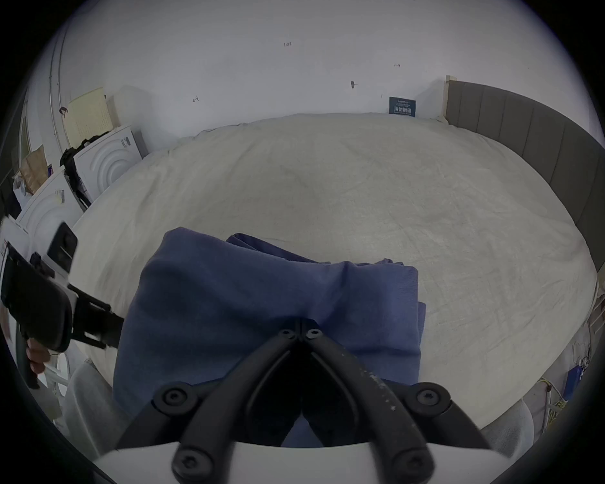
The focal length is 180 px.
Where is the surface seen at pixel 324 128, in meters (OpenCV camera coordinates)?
(0.068, -0.346, 0.490)

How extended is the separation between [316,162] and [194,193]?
0.723 feet

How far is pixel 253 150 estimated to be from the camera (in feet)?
1.290

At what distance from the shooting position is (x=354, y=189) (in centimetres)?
23.3

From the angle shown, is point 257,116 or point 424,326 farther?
point 257,116

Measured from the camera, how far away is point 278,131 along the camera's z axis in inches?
20.63

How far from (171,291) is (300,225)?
0.139 m

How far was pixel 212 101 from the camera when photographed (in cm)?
83.4

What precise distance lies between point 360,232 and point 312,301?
0.334 feet

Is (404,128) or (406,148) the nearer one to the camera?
(406,148)

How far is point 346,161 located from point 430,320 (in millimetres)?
275

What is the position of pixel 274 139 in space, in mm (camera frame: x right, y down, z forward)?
(-75, -275, 442)

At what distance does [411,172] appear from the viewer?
255 millimetres

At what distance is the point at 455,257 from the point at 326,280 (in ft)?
0.466

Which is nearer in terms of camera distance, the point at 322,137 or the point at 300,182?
the point at 300,182

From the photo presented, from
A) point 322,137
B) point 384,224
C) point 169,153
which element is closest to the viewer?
point 384,224

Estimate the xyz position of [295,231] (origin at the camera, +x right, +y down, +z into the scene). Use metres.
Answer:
(-0.008, -0.011, 0.191)

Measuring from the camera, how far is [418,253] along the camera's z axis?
153mm

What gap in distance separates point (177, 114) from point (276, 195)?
1.329 meters

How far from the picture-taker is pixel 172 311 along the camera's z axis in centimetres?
10.0

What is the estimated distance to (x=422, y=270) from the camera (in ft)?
0.465

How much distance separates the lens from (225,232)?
199 mm

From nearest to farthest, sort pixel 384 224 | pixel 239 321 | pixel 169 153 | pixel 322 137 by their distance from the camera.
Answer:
1. pixel 239 321
2. pixel 384 224
3. pixel 322 137
4. pixel 169 153
